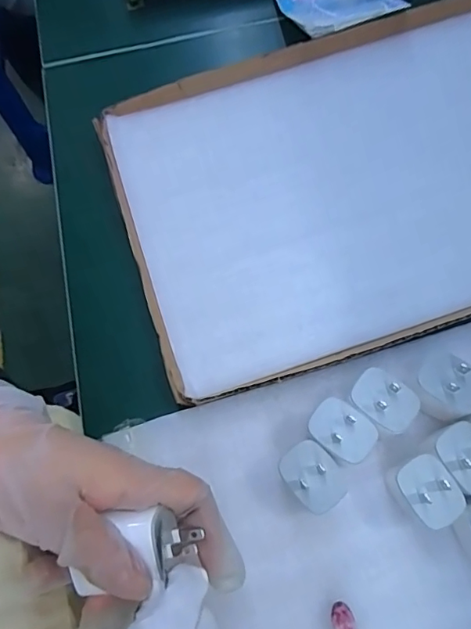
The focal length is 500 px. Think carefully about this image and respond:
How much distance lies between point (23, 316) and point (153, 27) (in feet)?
3.053

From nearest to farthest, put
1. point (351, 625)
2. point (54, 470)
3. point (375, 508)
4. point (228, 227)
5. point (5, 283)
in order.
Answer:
1. point (54, 470)
2. point (351, 625)
3. point (375, 508)
4. point (228, 227)
5. point (5, 283)

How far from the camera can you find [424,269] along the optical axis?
363 millimetres

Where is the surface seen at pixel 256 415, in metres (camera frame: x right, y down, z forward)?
(0.016, 0.071, 0.344)

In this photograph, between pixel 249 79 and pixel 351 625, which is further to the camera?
pixel 249 79

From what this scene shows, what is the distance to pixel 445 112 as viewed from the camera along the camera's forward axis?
0.399 m

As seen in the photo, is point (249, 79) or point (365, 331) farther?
point (249, 79)

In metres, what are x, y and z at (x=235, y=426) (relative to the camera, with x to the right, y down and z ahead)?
(0.002, 0.079, 0.343)

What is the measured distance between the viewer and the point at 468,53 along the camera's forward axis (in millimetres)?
406

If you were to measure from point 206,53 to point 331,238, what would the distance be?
0.723ft

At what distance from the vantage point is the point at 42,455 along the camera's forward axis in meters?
0.235

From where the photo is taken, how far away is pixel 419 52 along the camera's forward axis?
0.416 meters

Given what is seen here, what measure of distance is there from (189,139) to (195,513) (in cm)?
28.8

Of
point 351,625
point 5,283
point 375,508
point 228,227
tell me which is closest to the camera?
point 351,625

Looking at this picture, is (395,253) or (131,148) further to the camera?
(131,148)

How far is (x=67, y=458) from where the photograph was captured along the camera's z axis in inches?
9.40

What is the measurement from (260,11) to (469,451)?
41.8 centimetres

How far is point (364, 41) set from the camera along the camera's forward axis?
42.2cm

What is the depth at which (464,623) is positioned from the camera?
28.1 centimetres

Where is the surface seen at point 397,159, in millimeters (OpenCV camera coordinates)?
(132, -122, 394)

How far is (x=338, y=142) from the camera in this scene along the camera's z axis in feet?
1.314

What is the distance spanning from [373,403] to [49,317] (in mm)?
1090

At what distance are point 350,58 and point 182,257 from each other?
0.220 m
